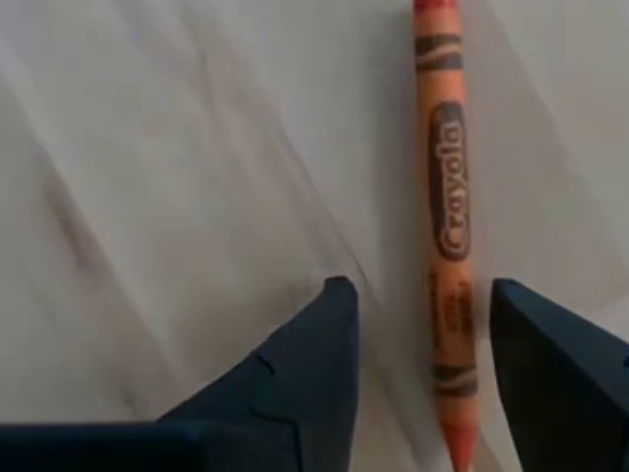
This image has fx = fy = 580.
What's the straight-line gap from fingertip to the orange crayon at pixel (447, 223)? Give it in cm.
1.5 centimetres

